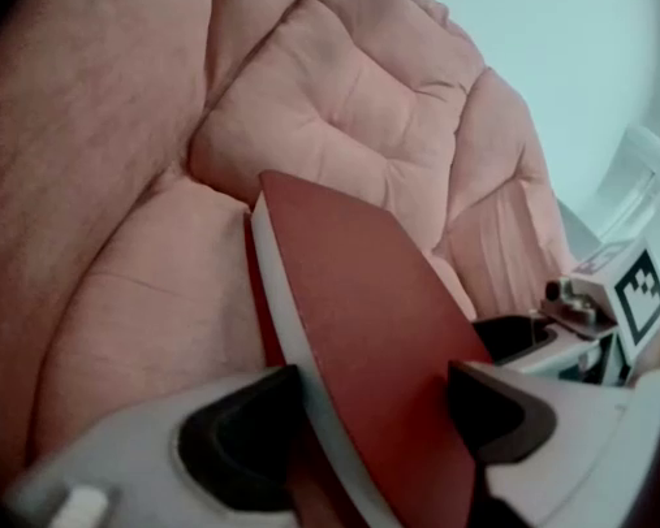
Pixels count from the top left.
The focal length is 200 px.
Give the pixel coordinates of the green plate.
Not in this picture
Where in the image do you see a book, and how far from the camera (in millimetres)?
(359, 293), 99 millimeters
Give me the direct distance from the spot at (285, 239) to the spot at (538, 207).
353 millimeters
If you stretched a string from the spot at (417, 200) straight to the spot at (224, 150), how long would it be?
246 millimeters
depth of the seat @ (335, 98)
211 millimeters
